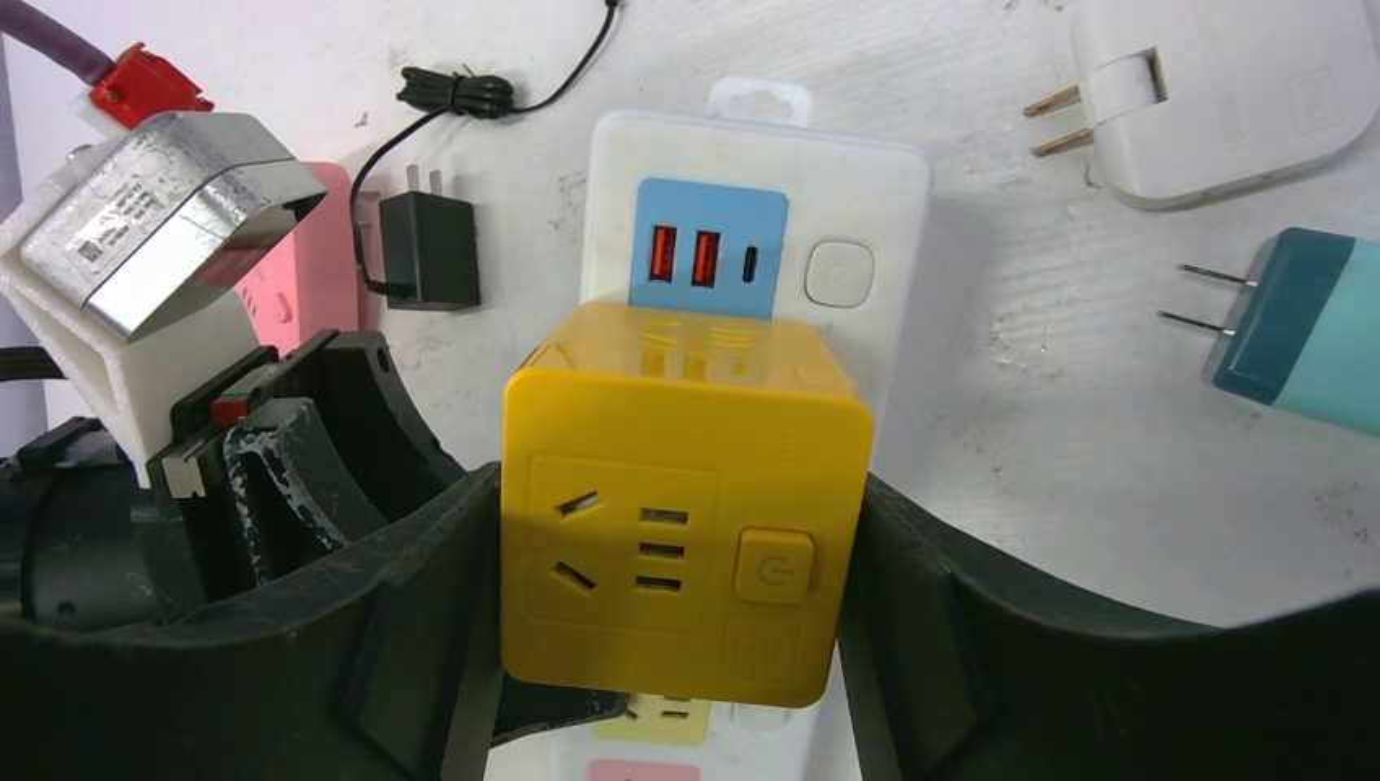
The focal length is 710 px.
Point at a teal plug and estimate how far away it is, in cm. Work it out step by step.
Pixel: (1302, 327)
Edge pixels: (1264, 404), (1292, 228)
Span in the image = sqrt((1292 - 1264)^2 + (404 - 228)^2) = 178 px
Physical span ≈ 4.2 cm
Depth = focal length * physical span / span in the image = 710 * 4.2 / 178 = 16.8 cm
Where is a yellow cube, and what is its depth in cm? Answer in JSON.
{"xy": [674, 514], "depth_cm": 10.9}
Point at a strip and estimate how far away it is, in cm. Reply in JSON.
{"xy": [755, 178], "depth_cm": 15.4}
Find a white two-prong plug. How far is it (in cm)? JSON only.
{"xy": [1221, 96], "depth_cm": 17.5}
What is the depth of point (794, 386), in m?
0.107
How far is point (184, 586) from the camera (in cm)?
14.9
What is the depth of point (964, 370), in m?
0.224
